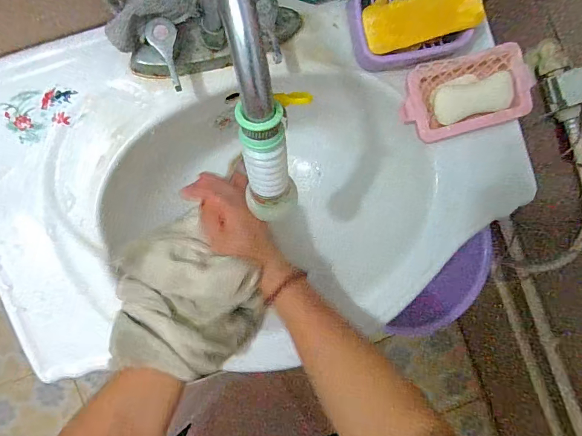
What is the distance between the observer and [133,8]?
33.6 cm

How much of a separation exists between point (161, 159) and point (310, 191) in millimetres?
215

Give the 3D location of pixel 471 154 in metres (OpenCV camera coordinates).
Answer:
(0.209, -0.074, 0.442)

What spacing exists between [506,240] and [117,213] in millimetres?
755

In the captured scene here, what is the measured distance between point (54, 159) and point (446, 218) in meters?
0.44

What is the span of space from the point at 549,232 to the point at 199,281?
2.160ft

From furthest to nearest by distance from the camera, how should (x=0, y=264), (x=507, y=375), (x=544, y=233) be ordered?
(x=507, y=375)
(x=544, y=233)
(x=0, y=264)

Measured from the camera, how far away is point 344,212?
535 mm

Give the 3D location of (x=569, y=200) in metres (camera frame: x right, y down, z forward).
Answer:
(0.468, -0.029, 0.648)

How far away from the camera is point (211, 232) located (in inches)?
14.69

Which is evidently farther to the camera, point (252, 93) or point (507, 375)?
point (507, 375)

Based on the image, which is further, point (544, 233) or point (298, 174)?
point (544, 233)

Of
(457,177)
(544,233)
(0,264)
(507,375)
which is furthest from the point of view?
(507,375)

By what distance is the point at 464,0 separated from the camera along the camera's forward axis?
1.277 feet

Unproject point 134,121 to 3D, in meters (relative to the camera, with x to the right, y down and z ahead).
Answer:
(-0.168, -0.103, 0.394)

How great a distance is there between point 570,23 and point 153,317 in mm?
681

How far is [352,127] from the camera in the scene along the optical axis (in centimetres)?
50.6

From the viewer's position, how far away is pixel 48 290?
0.39 m

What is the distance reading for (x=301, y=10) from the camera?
0.40 metres

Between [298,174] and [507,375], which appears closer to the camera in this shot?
[298,174]

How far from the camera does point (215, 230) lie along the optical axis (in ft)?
1.23

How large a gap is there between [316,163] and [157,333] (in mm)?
327

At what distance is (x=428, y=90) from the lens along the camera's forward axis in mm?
424
